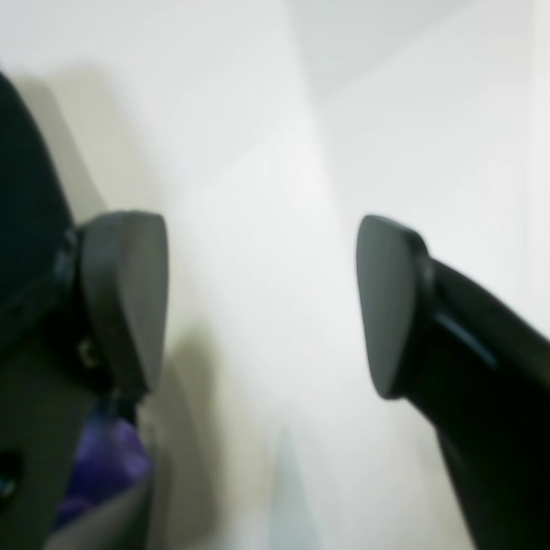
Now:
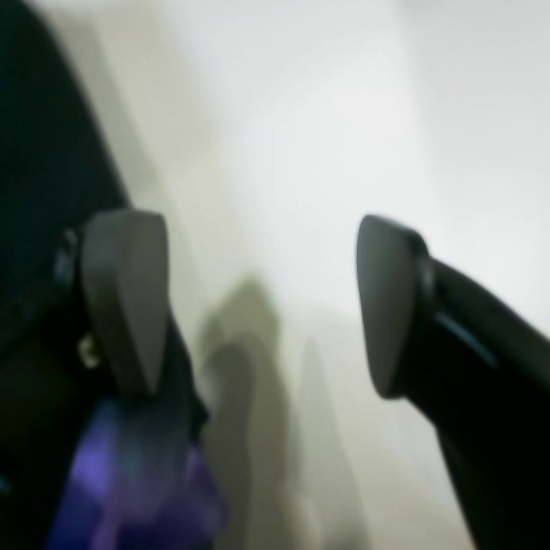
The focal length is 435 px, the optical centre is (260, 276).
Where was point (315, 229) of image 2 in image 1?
[248, 276]
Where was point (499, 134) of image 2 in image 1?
[390, 194]
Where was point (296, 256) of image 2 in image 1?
[233, 299]
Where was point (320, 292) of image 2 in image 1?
[254, 327]
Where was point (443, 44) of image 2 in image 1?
[343, 125]
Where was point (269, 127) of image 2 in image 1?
[207, 194]
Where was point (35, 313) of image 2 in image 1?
on the gripper
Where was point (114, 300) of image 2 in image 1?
on the gripper
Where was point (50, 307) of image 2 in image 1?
on the gripper
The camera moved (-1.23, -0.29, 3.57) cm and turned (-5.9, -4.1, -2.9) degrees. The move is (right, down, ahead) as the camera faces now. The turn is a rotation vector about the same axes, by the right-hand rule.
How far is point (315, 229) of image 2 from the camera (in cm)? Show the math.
In image 1: (248, 276)
Lens distortion: small
Corrected for the turn = (248, 276) rotated by (5.9, 4.1, 2.9) degrees = (280, 231)
Parallax in x = 280 - 315 = -35 px
Pixels from centre = 280 - 260 = 20 px
Depth = (focal length · move right - pixels from centre · move ahead) / parallax = (435 · (-1.23) - 20 · 3.57) / (-35) = (-535.05 - 71.4) / (-35) = -606.45 / (-35) = 17.3 cm
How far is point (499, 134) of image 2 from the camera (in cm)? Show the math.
In image 1: (390, 194)
Lens distortion: small
Corrected for the turn = (390, 194) rotated by (5.9, 4.1, 2.9) degrees = (434, 152)
Parallax in x = 434 - 499 = -65 px
Pixels from centre = 434 - 260 = 174 px
Depth = (focal length · move right - pixels from centre · move ahead) / parallax = (435 · (-1.23) - 174 · 3.57) / (-65) = (-535.05 - 621.18) / (-65) = -1156.23 / (-65) = 17.8 cm
